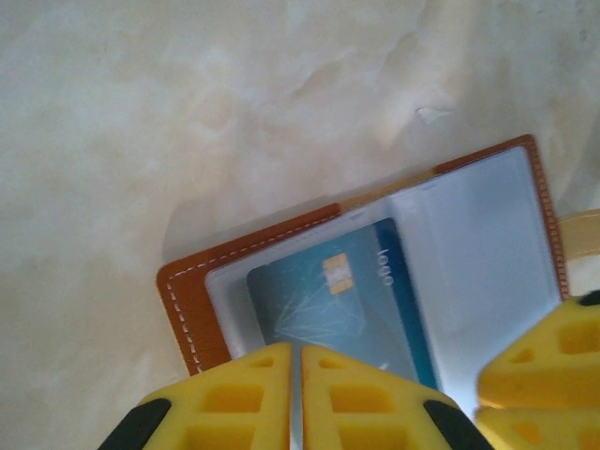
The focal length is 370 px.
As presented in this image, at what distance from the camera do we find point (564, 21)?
17.5 cm

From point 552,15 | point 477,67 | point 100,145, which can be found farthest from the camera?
point 552,15

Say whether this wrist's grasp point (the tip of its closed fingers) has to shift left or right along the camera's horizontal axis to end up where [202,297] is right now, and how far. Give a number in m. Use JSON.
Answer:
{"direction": "left", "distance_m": 0.025}

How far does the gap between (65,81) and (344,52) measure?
84 mm

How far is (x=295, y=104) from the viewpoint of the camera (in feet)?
0.381

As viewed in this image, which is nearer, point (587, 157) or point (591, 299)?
point (591, 299)

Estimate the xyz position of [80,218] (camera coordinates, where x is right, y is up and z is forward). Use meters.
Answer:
(-0.053, 0.002, 0.091)

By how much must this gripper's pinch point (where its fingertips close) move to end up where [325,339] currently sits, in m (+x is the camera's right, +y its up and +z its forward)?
(0.009, 0.001, 0.016)

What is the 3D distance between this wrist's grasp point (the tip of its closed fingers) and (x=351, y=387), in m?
0.025

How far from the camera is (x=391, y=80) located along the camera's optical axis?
0.432ft

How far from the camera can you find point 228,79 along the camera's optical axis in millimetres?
107

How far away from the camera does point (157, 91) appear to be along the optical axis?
0.099 meters

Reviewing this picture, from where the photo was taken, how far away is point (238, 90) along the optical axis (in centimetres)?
10.8

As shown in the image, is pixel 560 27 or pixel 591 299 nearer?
pixel 591 299

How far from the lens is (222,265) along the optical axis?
10.1 centimetres

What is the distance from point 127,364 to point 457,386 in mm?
111

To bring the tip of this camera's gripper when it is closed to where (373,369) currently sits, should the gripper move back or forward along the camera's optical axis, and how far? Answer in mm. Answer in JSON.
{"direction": "back", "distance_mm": 18}

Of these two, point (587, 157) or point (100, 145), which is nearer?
point (100, 145)

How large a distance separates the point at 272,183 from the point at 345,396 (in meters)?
0.064

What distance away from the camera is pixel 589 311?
0.098 meters

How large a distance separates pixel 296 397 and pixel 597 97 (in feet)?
0.685

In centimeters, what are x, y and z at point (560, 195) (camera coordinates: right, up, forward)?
(12.5, 1.5, 17.1)

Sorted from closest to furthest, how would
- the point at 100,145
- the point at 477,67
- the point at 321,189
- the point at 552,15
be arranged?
the point at 100,145 → the point at 321,189 → the point at 477,67 → the point at 552,15

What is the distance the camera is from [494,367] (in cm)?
10.0

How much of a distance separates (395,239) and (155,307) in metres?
0.077

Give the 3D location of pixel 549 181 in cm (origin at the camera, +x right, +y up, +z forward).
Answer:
(11.8, 2.2, 16.9)

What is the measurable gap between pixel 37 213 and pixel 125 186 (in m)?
0.021
